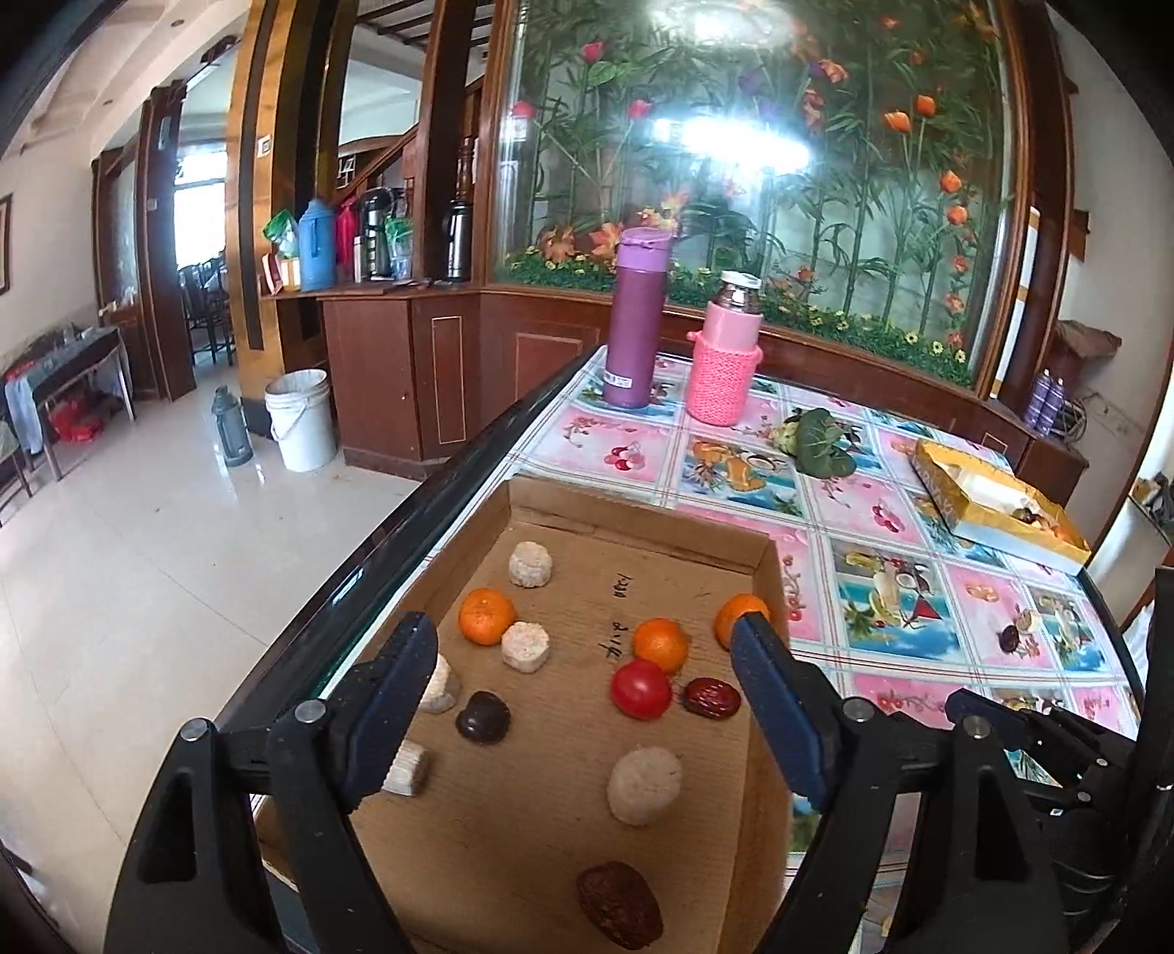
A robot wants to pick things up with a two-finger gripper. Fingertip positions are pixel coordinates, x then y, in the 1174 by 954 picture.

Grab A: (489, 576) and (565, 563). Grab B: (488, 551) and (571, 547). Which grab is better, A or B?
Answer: A

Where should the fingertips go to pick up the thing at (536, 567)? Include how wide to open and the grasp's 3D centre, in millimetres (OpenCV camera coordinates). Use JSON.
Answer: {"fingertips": [[494, 571], [565, 573]], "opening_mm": 47, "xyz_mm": [-36, 52, 294]}

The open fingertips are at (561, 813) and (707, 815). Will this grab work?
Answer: Yes

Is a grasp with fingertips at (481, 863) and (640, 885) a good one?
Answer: No

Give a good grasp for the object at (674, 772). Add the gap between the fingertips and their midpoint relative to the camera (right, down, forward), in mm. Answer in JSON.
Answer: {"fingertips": [[588, 768], [685, 822]], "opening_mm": 53, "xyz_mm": [24, 139, 172]}

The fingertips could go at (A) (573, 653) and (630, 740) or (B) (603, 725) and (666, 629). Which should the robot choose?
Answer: B

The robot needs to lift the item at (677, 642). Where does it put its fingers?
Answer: [[616, 640], [667, 725]]

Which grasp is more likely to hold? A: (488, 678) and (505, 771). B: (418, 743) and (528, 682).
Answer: A

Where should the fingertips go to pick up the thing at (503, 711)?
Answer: [[459, 751], [511, 702]]

